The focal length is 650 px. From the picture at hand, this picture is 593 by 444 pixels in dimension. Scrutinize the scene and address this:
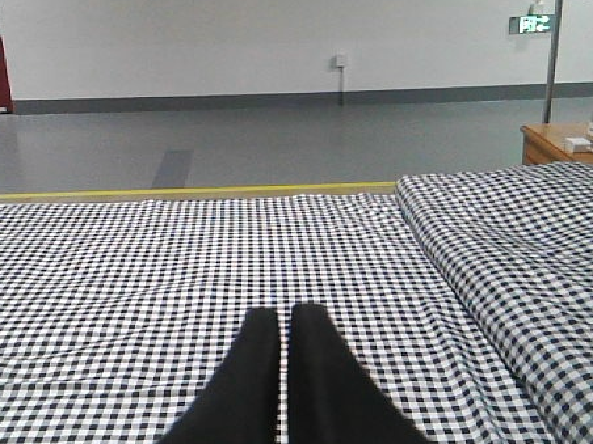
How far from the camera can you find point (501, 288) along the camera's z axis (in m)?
0.986

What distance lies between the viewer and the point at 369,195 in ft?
5.087

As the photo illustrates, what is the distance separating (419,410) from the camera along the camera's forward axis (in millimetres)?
831

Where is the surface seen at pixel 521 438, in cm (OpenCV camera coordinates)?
(26.3, 25.3, 78.5)

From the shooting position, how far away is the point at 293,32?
4.559 m

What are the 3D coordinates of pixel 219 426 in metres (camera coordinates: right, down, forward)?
(-0.009, 0.025, 0.079)

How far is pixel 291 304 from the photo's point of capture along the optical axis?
1079 millimetres

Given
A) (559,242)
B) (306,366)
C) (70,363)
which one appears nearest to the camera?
(306,366)

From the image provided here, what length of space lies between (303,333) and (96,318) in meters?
1.005

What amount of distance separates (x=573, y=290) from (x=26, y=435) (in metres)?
0.763

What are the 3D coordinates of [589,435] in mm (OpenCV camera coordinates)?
(313, 228, 718)

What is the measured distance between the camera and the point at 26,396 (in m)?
0.867

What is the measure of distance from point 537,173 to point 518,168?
6.1cm

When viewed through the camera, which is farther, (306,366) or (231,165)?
(231,165)

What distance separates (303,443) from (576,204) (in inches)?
49.83

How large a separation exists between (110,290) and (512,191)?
82.0cm

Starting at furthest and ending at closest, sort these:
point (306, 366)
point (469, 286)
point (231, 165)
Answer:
point (231, 165) > point (469, 286) > point (306, 366)

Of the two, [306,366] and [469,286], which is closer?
[306,366]

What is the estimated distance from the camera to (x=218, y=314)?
105.8 cm

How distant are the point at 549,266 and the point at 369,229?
40.8 cm

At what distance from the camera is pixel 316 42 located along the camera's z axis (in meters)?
4.594

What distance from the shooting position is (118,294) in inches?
44.36

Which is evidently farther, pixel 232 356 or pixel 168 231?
pixel 168 231
